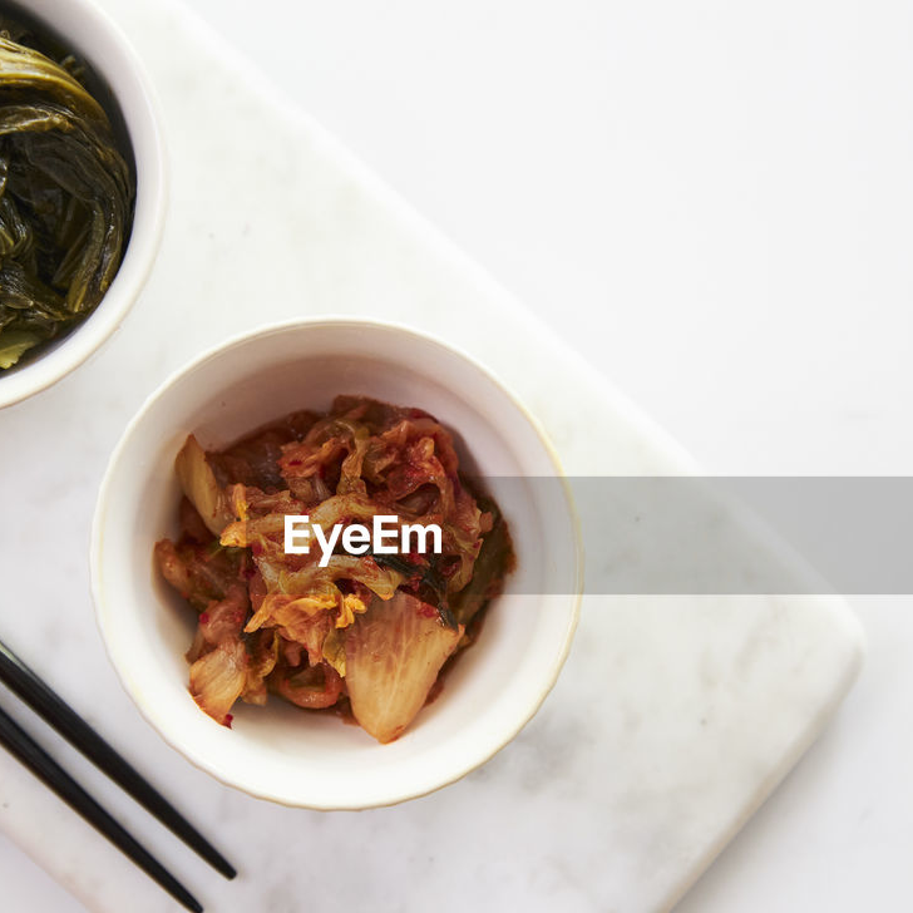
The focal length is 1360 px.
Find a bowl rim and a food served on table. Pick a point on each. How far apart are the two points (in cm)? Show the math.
Bowl rim: pixel (100, 561), depth ~ 27.5 cm
Food served on table: pixel (335, 564), depth ~ 28.9 cm
Difference across the image ~ 4.6 cm
Depth difference = 28.9 - 27.5 = 1.4 cm
Straight-line distance = sqrt(difference across the image**2 + depth difference**2) = sqrt(4.6**2 + 1.4**2) = 4.8 cm
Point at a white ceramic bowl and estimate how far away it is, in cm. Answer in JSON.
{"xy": [285, 730], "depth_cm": 30.1}
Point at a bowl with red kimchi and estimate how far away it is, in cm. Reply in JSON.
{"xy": [337, 566], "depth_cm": 28.9}
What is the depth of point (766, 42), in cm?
40.5
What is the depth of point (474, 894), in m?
0.358
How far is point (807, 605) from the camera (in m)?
0.364
